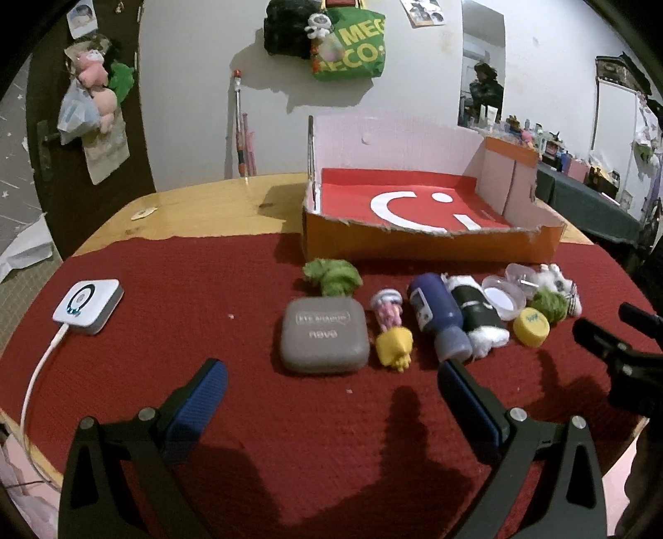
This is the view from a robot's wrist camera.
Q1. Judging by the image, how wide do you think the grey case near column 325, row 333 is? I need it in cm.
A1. About 4.6cm.

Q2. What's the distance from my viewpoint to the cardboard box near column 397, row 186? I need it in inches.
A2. About 14.1in.

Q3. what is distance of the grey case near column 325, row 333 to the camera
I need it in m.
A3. About 0.133m.

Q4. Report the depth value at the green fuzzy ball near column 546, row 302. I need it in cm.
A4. About 14.4cm.

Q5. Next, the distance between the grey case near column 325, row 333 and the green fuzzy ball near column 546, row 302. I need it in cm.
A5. About 17.0cm.

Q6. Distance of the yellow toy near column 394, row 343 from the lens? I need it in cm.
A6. About 13.0cm.

